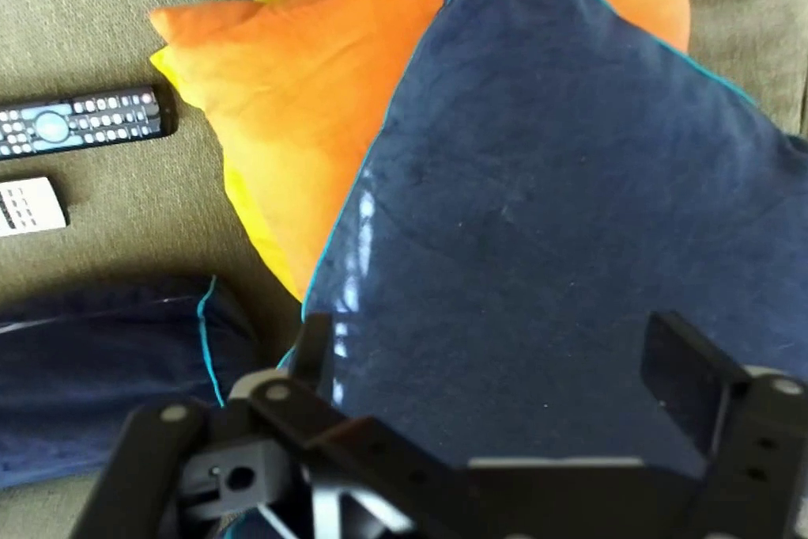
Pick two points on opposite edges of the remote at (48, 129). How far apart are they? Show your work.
Real size ≈ 4.5 cm
Edges: (45, 100), (51, 151)
Size in pixels = √((51 − 45)² + (151 − 100)²) = 51 px
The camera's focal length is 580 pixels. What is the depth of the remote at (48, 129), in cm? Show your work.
Depth = focal length × real size ÷ size in pixels = 580 × 4.5 ÷ 51 = 51.2 cm
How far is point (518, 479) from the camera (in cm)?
9.4
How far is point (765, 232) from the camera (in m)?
0.320
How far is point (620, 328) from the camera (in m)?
0.317
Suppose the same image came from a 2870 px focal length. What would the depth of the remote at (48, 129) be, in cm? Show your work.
Depth = focal length × real size ÷ size in pixels = 2870 × 4.5 ÷ 51 = 253.2 cm
